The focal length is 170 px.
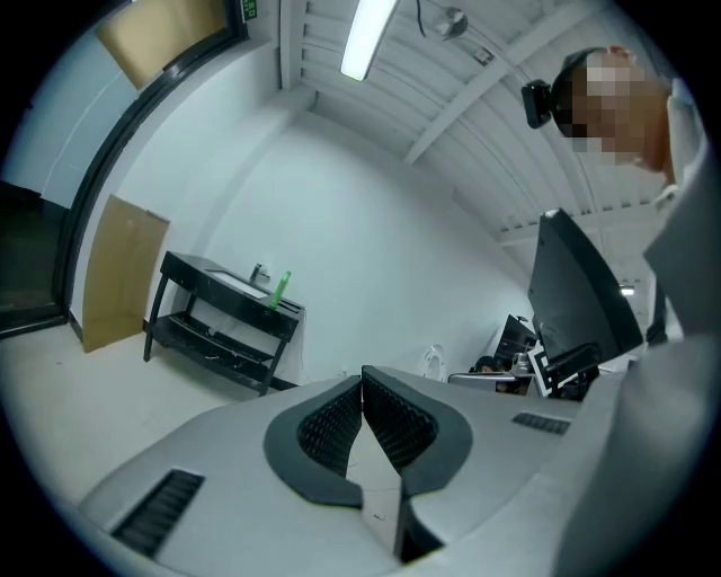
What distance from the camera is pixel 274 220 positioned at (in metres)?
1.296

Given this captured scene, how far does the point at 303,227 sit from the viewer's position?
1368mm

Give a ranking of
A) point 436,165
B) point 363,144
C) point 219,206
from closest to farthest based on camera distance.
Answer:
point 219,206, point 363,144, point 436,165

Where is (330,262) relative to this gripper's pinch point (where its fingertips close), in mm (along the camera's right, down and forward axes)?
(-282, -270, 1339)

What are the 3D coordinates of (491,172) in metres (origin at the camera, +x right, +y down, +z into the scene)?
(1.383, -1.220, 1.350)

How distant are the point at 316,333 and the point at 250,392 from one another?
76.0 centimetres

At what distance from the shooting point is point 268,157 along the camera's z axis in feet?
4.031

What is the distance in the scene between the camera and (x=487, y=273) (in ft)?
6.657

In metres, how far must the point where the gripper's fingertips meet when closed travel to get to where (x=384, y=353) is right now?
1.656

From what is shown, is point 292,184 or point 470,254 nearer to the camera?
point 292,184

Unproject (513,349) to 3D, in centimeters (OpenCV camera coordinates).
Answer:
(192.1, 80.5, 167.0)

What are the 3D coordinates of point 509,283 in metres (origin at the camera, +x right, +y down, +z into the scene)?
(2.365, -0.055, 2.226)

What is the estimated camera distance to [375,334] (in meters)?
1.595

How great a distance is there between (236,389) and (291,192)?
1718 mm

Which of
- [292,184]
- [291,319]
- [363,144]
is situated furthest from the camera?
[363,144]

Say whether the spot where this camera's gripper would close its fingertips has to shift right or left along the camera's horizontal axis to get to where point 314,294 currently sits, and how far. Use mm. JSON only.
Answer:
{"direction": "left", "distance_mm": 415}

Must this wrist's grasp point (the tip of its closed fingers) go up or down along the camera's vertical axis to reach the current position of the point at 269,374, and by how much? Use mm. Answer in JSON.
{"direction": "down", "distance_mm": 490}

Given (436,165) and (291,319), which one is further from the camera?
(436,165)

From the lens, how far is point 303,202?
4.444ft

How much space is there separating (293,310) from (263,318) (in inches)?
9.68

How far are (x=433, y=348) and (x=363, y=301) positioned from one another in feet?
3.063

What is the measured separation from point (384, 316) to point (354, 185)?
50.58 inches

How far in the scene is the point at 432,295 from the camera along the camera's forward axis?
1.759 meters

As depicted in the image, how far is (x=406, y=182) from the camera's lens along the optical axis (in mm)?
1613

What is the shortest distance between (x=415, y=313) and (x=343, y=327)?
0.756 m

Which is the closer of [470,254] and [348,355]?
[348,355]

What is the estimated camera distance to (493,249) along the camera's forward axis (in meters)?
2.061
